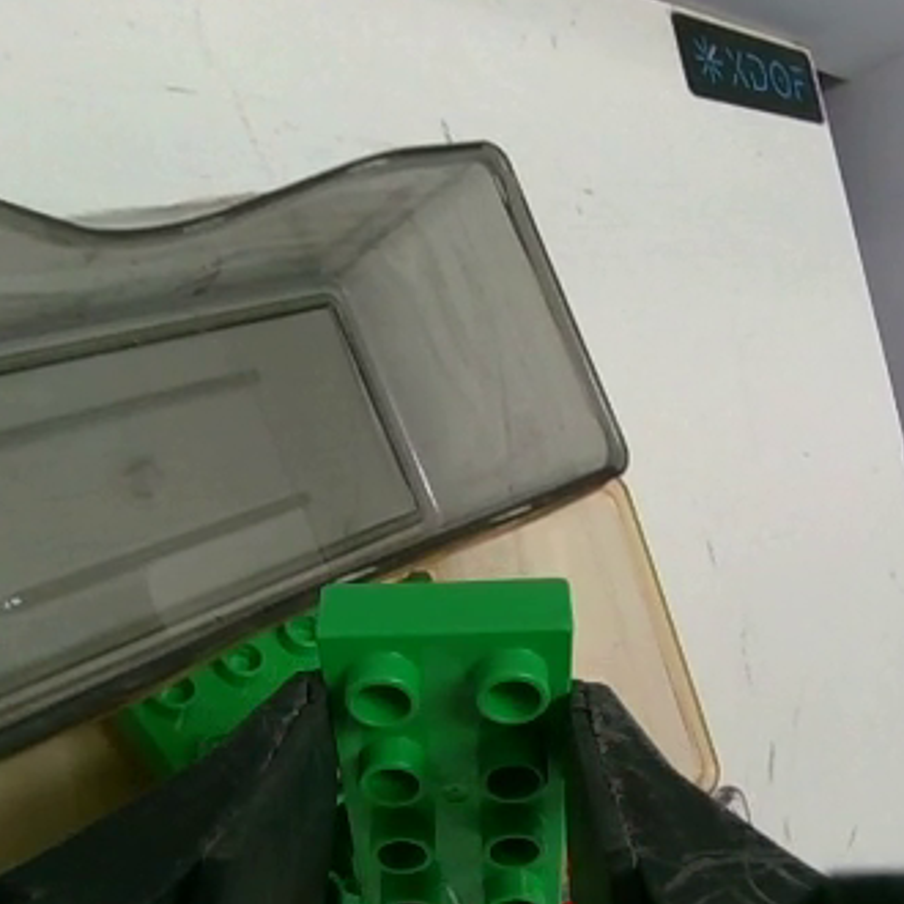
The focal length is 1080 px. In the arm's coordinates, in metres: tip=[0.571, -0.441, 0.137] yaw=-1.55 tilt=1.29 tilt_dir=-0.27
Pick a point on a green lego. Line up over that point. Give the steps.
Green lego: pixel (447, 675)
Where the gripper would land: (453, 703)
Offset right in the image: about -0.010 m
Offset up in the image: about 0.001 m
Image right, in the arm's axes = (cos(yaw), sin(yaw)) = (cos(-1.55), sin(-1.55)) = (0.021, -1.000)
Image up, in the arm's axes = (-sin(yaw), cos(yaw)) = (1.000, 0.021)
Move = offset right * image right + offset up * image up = -0.010 * (0.021, -1.000) + 0.001 * (1.000, 0.021) = (0.001, 0.010) m
Target = tip + move = (0.571, -0.441) + (0.001, 0.010) = (0.572, -0.431) m
Length of the move = sqrt(0.001^2 + 0.010^2) = 0.010 m
Already lined up (within 0.02 m)? 0.010 < 0.02, so yes
